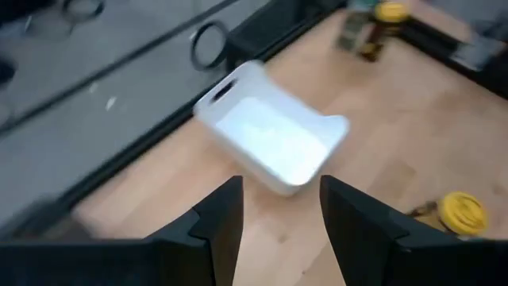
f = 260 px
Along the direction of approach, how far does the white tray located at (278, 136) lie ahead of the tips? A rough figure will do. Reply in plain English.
Approximately 33 centimeters.
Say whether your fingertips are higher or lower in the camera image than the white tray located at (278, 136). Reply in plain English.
The fingertips are lower in the camera image.
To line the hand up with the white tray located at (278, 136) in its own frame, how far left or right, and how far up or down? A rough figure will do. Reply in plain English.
Go 3 centimeters right and 8 centimeters down.
